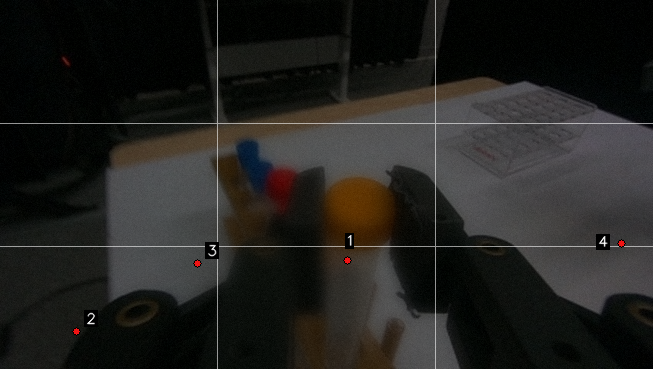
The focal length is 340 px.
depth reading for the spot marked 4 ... 34 cm
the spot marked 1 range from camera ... 10 cm
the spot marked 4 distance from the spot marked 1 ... 39 cm
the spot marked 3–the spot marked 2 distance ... 87 cm
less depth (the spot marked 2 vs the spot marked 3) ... the spot marked 3
